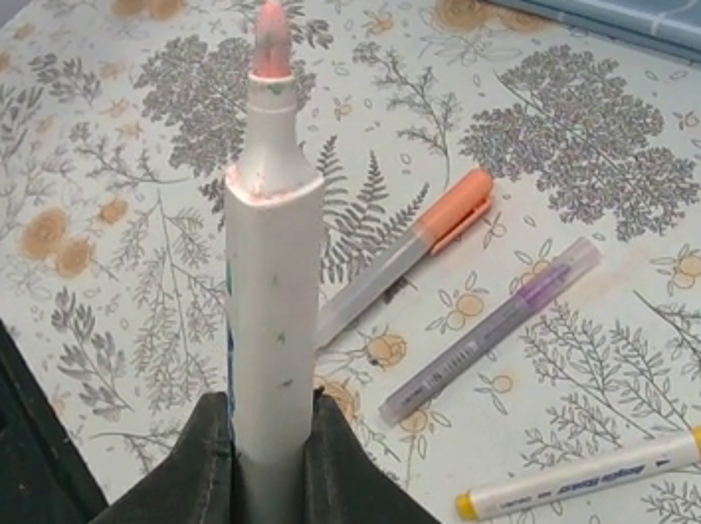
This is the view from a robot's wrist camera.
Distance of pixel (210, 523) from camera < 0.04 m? no
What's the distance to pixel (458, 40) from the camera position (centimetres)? 46 cm
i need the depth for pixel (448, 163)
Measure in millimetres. 417 mm
